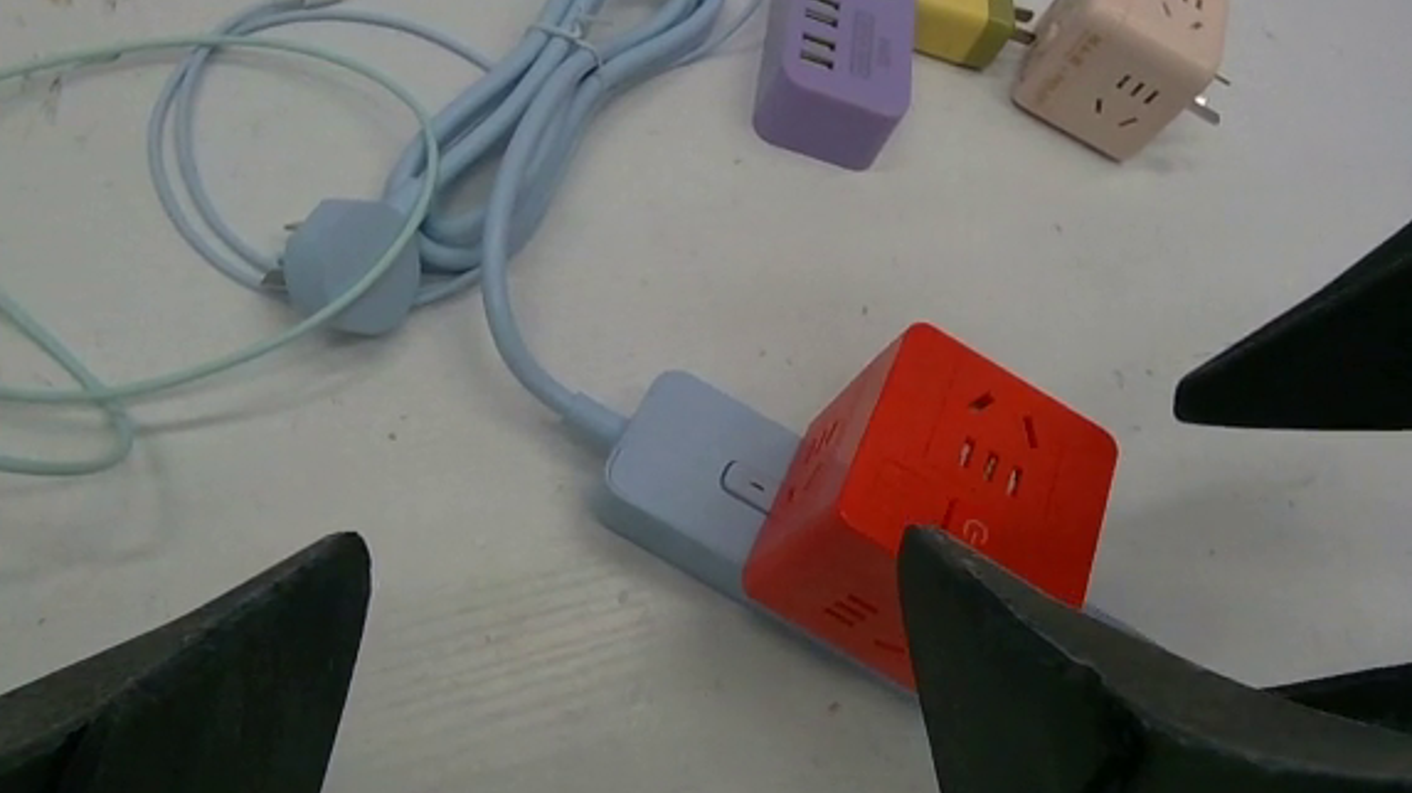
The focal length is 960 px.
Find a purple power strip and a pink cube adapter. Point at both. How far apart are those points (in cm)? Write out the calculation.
Purple power strip: pixel (843, 28), depth ≈ 34.7 cm
Pink cube adapter: pixel (1124, 43), depth ≈ 35.8 cm
Gap in the image plane ≈ 10.7 cm
Depth gap = 35.8 − 34.7 = 1.1 cm
Total distance = √(gap in the image plane² + depth gap²) = √(10.7² + 1.1²) = 10.8 cm
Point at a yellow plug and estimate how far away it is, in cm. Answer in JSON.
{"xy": [964, 1], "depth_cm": 38.1}
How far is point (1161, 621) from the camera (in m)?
0.310
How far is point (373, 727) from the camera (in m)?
0.234
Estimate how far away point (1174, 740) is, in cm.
7.0
